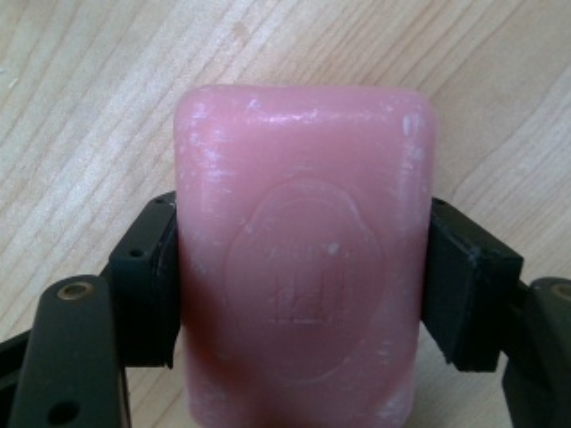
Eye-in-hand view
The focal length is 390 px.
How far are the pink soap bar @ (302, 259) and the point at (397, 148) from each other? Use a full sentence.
From the pink soap bar @ (302, 259) to the point at (397, 148) it is 2.5 centimetres.
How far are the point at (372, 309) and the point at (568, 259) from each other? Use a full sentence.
From the point at (372, 309) to the point at (568, 259) it is 7.4 centimetres.
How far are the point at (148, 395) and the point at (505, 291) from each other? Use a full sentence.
From the point at (148, 395) to the point at (505, 291) it is 9.9 centimetres.
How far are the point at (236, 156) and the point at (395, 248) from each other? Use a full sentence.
From the point at (236, 156) to the point at (395, 248) it is 3.3 centimetres.
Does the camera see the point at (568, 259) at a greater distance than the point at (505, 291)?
Yes.
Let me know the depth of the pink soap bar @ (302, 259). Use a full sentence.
The z-distance from the camera to the pink soap bar @ (302, 259) is 6.9 centimetres.
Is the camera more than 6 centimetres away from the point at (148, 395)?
Yes.
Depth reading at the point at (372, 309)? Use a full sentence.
As far as I can tell, the point at (372, 309) is 7.2 centimetres from the camera.
